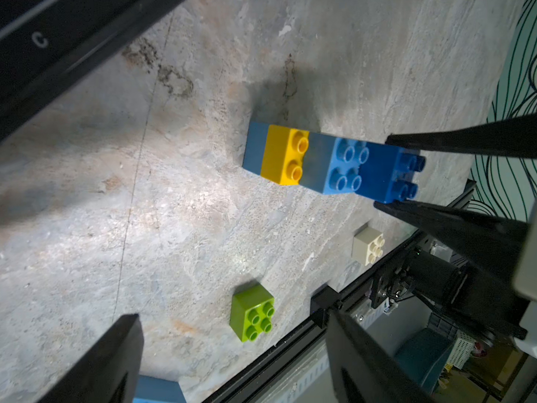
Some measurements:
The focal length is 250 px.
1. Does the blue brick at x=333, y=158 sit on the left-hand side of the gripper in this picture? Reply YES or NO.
NO
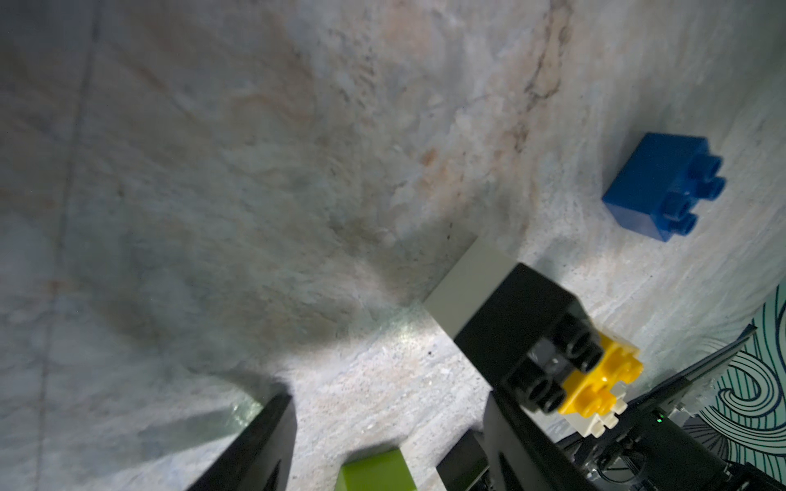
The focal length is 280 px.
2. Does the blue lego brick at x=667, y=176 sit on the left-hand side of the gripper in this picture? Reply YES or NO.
NO
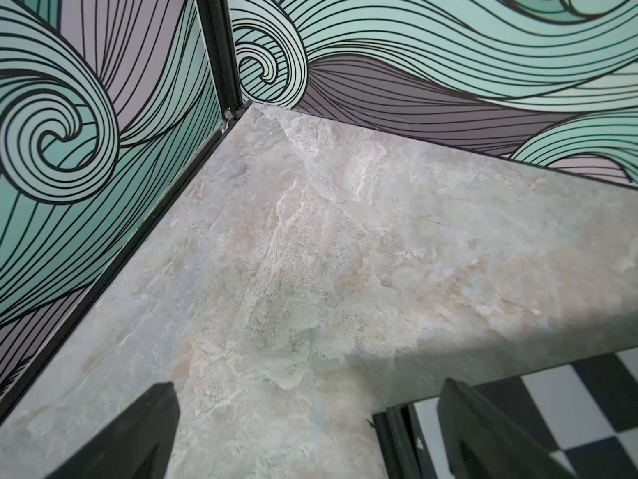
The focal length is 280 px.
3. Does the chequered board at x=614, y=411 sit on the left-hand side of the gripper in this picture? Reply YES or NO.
NO
